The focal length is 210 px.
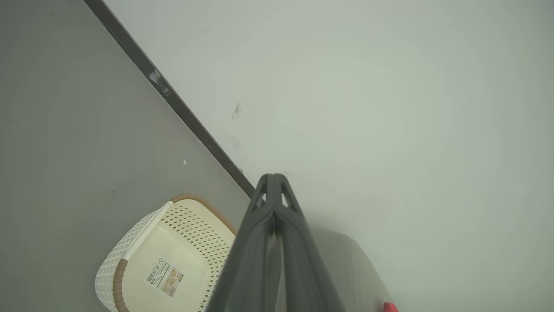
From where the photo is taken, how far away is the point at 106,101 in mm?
479

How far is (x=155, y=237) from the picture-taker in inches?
18.41

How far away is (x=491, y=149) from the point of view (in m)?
0.507

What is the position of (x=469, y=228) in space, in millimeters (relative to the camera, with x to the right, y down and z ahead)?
(657, 268, 676)

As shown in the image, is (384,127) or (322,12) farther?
(384,127)

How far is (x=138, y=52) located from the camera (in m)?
0.563

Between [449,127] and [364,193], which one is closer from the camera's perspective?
[449,127]

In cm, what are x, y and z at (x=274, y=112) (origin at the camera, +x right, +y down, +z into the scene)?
(-0.6, -10.4, 58.8)

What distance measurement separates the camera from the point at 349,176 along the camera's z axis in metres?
0.661

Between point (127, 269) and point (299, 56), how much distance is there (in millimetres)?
583

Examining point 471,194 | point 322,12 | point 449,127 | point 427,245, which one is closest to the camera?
point 322,12

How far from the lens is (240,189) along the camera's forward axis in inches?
31.19

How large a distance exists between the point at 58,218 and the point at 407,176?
0.818m

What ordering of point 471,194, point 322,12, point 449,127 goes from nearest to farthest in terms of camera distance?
point 322,12 < point 449,127 < point 471,194

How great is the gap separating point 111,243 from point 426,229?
0.919 meters

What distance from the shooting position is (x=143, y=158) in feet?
1.685

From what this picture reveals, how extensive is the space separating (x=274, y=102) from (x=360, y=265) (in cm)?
52.3

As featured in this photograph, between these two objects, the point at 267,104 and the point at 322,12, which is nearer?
the point at 322,12

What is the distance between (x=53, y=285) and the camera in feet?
1.002

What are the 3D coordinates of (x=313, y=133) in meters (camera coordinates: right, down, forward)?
(0.105, -0.046, 0.601)

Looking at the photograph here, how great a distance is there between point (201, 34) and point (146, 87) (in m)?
0.229

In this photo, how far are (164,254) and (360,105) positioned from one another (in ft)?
1.931

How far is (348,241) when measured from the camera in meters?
0.645
